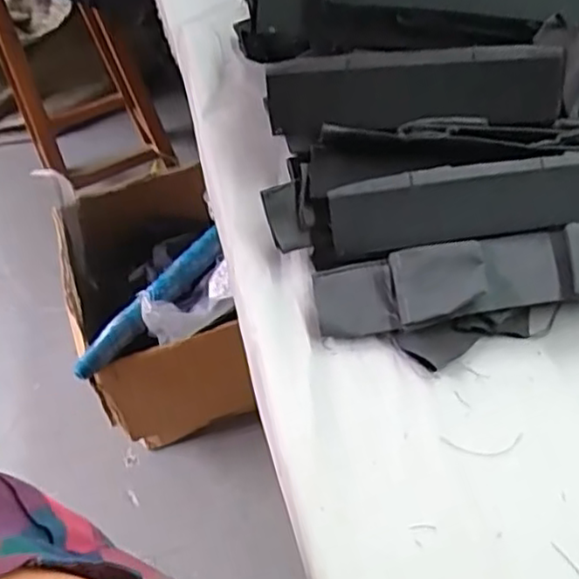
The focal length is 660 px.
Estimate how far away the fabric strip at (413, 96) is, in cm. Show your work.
Edge pixels: (267, 96), (563, 81)
Actual span ≈ 18.9 cm
Apparent span = √((563 − 267)² + (96 − 81)²) = 296 px
Depth = focal length × actual span / apparent span = 660 × 18.9 / 296 = 42.1 cm
